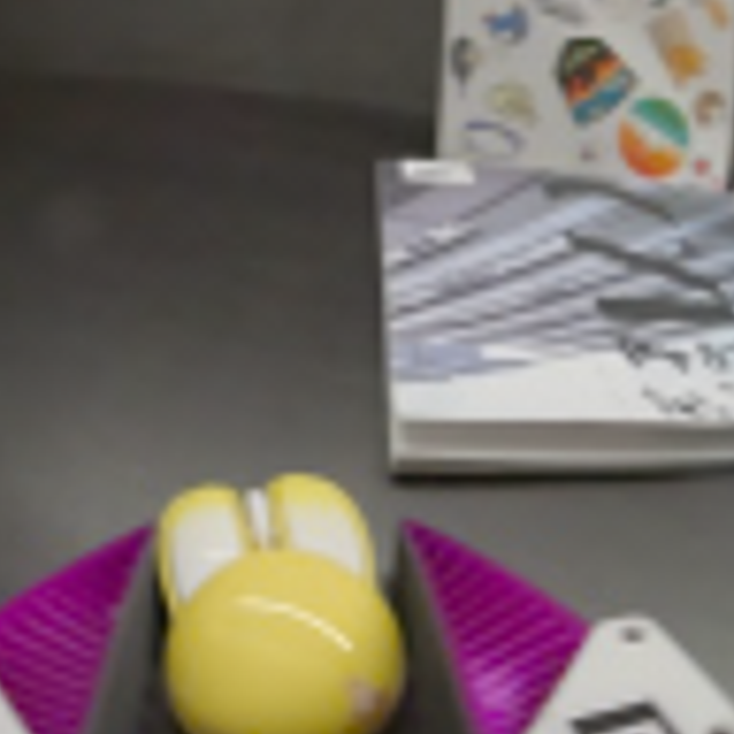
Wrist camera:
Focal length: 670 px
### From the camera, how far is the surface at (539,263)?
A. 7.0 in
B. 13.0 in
B.

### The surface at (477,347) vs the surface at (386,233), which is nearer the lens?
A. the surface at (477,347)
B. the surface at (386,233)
A.

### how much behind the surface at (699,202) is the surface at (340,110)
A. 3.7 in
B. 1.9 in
A.

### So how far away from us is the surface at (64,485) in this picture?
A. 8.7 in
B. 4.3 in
A.

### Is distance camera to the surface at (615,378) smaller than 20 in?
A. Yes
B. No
A.

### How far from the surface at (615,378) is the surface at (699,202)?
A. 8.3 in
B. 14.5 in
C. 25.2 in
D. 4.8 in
A.

